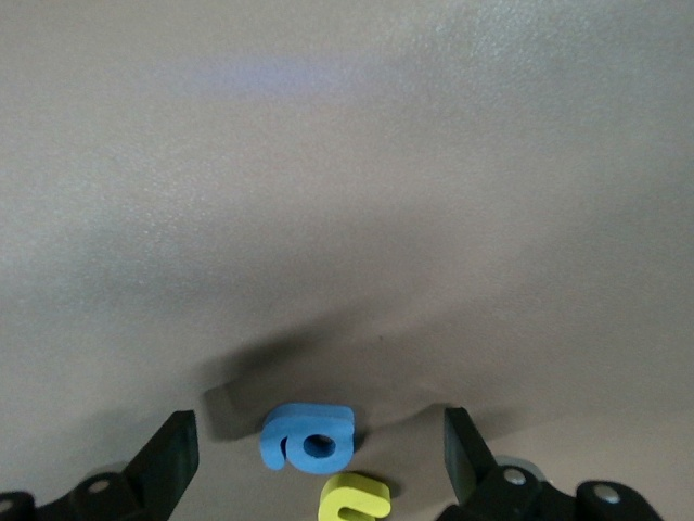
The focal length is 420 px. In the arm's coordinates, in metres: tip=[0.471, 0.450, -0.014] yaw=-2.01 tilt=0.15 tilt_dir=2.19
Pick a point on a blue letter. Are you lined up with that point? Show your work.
Blue letter: pixel (309, 437)
Spot straight below the gripper: (321, 415)
Gap right in the image ≈ -0.003 m
Gap up in the image ≈ 0.000 m
Image right, in the arm's axes = (cos(yaw), sin(yaw)) = (cos(-2.01), sin(-2.01)) = (-0.425, -0.905)
Image up, in the arm's axes = (-sin(yaw), cos(yaw)) = (0.905, -0.425)
Move = gap right · image right + gap up · image up = -0.003 · (-0.425, -0.905) + 0.000 · (0.905, -0.425) = (0.001, 0.003) m
Target = tip + move = (0.471, 0.450) + (0.001, 0.003) = (0.472, 0.453) m
Distance to move = √(0.001² + 0.003²) = 0.003 m
Lined up (within 0.02 m)? 0.003 < 0.02, so yes
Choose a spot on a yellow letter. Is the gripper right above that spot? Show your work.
Yellow letter: pixel (354, 498)
Spot straight below the gripper: (321, 415)
Gap right in the image ≈ 0.012 m
Gap up in the image ≈ -0.022 m
Image right, in the arm's axes = (cos(yaw), sin(yaw)) = (cos(-2.01), sin(-2.01)) = (-0.425, -0.905)
Image up, in the arm's axes = (-sin(yaw), cos(yaw)) = (0.905, -0.425)
Move = gap right · image right + gap up · image up = 0.012 · (-0.425, -0.905) + (-0.022) · (0.905, -0.425) = (-0.025, -0.002) m
Target = tip + move = (0.471, 0.450) + (-0.025, -0.002) = (0.446, 0.448) m
Distance to move = √((-0.025)² + (-0.002)²) = 0.025 m
Lined up (within 0.02 m)? 0.025 ≥ 0.02, so no
